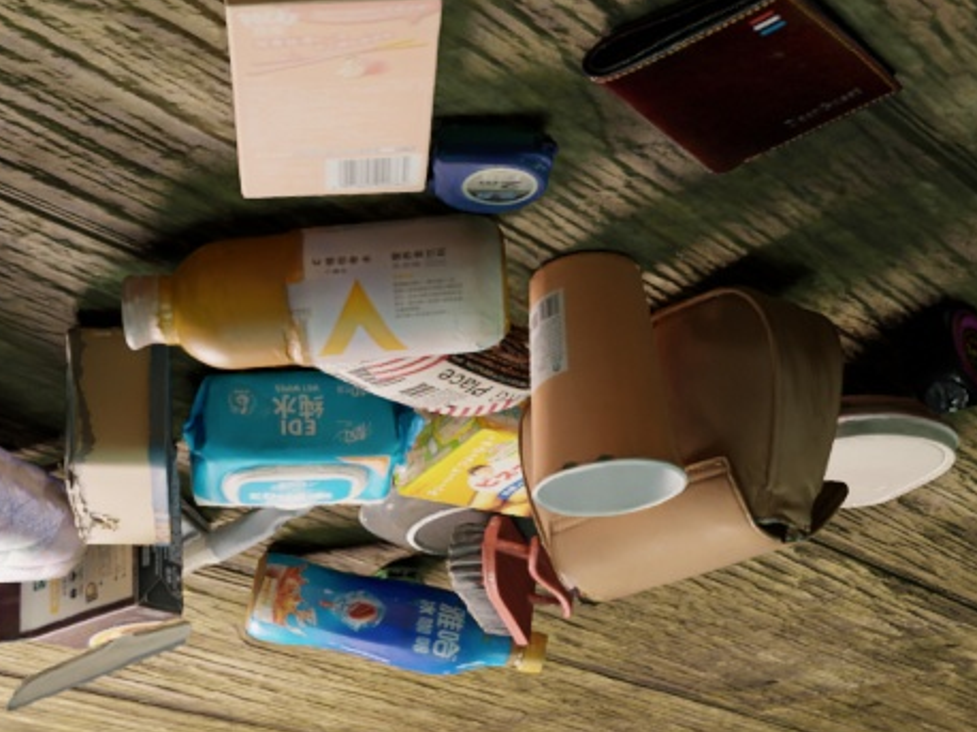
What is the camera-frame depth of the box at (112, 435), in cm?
109.8
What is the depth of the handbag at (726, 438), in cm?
107.9
